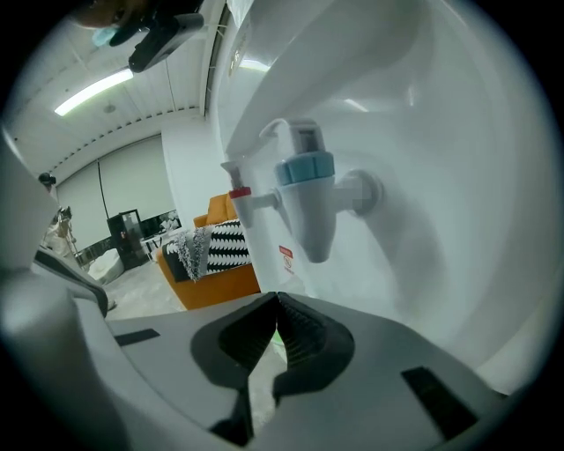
Depth of the point at (x=203, y=154) from the viewer?
a: 7.4 feet b: 11.4 feet
=> a
Which object, the point at (x=192, y=242) or the point at (x=268, y=141), has more distance to the camera?
a: the point at (x=268, y=141) b: the point at (x=192, y=242)
=> b
Where along the depth axis is the point at (x=166, y=218), counting from the camera?
a: 7.4 feet b: 10.9 feet c: 5.0 feet
=> a
So how far away from us is the point at (x=201, y=166) in this picture?
a: 7.5 feet b: 12.0 feet
=> a
The point at (x=179, y=187) closer than 4 feet to the lens?
a: Yes b: No
=> b
Next, the distance between the point at (x=201, y=166) and the point at (x=179, y=187).
a: 3.2 feet b: 5.3 feet c: 1.9 feet d: 8.8 feet
=> c
So how far is the point at (x=203, y=154) from the point at (x=166, y=218)?
a: 1.4 feet b: 3.2 feet c: 2.1 feet d: 4.9 feet
=> d
